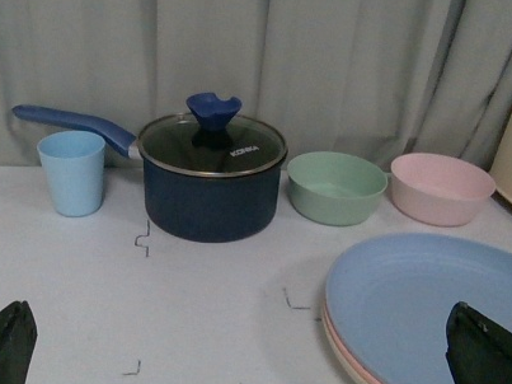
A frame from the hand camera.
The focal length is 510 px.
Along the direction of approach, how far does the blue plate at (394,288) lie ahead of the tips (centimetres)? ~30.2 centimetres
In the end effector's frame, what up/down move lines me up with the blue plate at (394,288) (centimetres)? 24.9 centimetres down
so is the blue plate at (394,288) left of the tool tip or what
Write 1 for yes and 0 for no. 0
